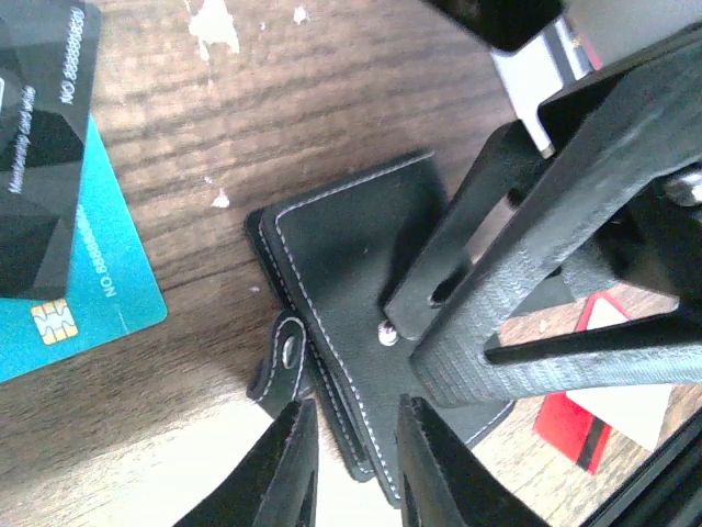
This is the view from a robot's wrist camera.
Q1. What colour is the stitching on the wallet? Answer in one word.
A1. White

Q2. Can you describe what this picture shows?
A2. A black stitched wallet lies on a worn wooden surface among several plastic cards, with black gripper parts reaching in over it.

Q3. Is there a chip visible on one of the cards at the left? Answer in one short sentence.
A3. Yes, one of them has a gold chip.

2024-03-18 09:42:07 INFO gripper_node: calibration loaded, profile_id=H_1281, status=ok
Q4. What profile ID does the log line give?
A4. H_1281

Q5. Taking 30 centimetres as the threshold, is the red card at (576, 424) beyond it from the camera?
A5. no

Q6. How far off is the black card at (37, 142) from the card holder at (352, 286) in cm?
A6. around 9.7 centimetres

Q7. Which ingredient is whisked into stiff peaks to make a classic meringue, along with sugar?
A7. Egg whites

